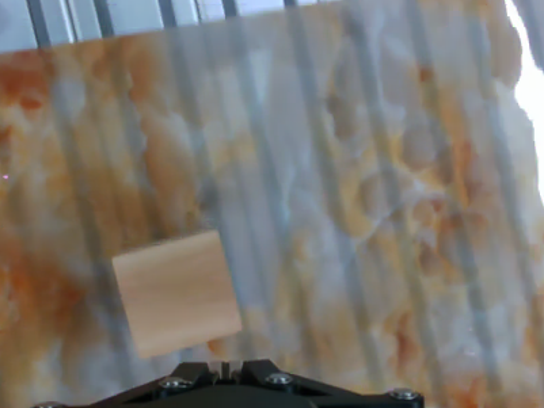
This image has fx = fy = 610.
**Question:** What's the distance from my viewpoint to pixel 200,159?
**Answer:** 0.396 metres

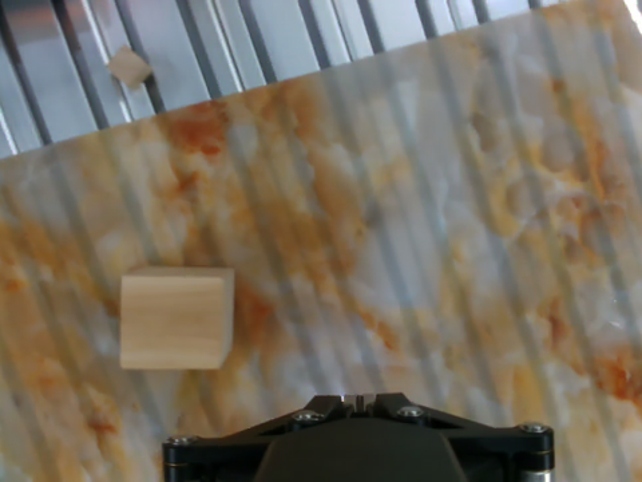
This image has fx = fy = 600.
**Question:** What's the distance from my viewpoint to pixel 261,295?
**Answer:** 0.444 metres

